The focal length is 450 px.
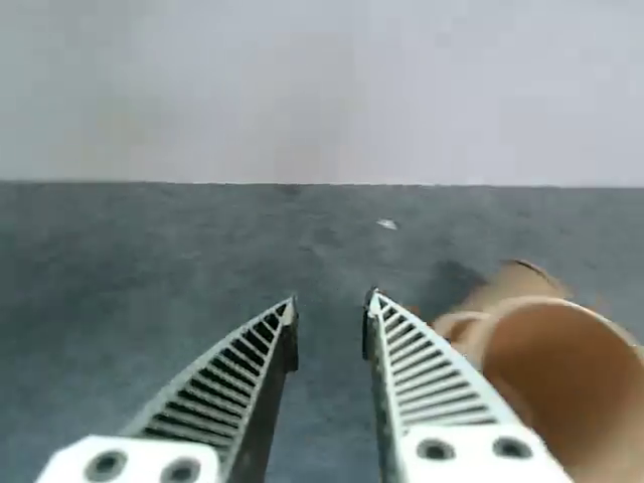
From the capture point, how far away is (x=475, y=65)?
1.146 feet

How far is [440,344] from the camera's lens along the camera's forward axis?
104 millimetres

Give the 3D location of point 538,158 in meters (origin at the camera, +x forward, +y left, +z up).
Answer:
(0.435, -0.207, 0.081)

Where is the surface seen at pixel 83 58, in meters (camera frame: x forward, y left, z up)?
(0.336, 0.176, 0.136)

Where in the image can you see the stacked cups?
[547, 348]

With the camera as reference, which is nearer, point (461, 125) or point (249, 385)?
point (249, 385)

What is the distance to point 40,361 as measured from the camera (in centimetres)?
35.6

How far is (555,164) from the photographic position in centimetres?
44.1

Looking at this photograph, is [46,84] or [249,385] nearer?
[249,385]

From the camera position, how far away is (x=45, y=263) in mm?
406

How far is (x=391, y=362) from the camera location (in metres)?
0.10

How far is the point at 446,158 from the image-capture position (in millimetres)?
434

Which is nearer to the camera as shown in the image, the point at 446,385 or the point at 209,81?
the point at 446,385

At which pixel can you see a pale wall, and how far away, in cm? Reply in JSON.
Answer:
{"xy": [322, 92], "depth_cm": 36.7}

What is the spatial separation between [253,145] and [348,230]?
12.0cm

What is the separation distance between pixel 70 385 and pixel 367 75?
1.080 feet

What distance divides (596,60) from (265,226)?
30.4 cm

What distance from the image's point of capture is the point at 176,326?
14.79 inches

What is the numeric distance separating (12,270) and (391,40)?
1.220 ft
